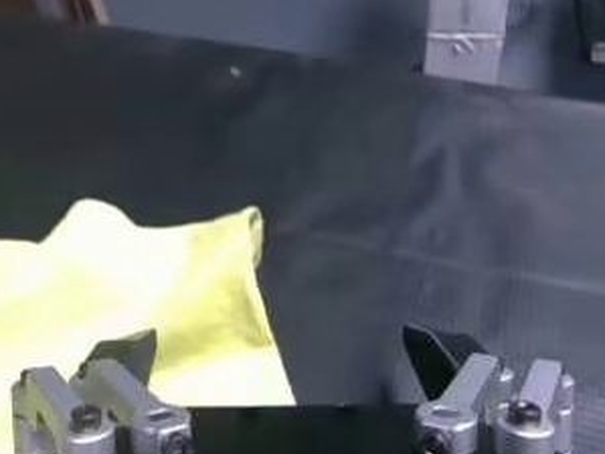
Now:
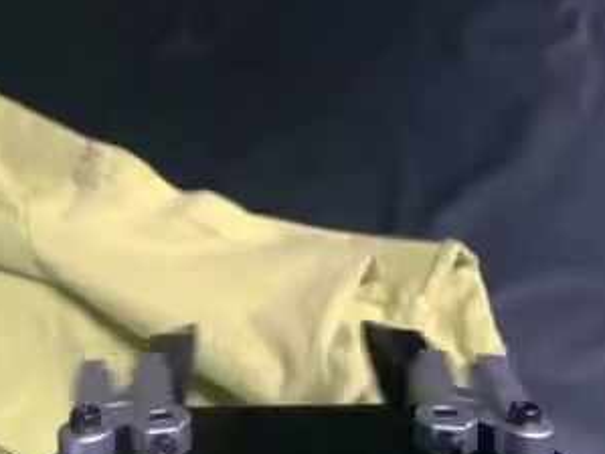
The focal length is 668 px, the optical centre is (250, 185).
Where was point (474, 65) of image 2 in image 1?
[301, 277]
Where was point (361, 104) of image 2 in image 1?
hidden
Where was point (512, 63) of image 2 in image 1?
[357, 263]
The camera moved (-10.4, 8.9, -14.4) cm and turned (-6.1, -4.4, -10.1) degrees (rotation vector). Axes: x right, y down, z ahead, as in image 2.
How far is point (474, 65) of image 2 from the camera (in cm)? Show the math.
Same point in image 1: (301, 277)
Lens distortion: small
With the camera's turn undone = (301, 277) rotated by (6.1, 4.4, 10.1) degrees = (341, 218)
Disparity in y = 218 − 65 = 153 px
Pixels from centre = 218 − 185 = 33 px
Depth = (focal length × move down − pixels from centre × move ahead) ÷ disparity = (668 × 8.9 − 33 × (-14.4)) ÷ 153 = (5945.2 − (-475.2)) ÷ 153 = 6420.4 ÷ 153 = 42.0 cm
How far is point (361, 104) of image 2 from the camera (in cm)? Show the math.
Same point in image 1: hidden, so can't triangulate
Estimated depth ≈ 39.8 cm
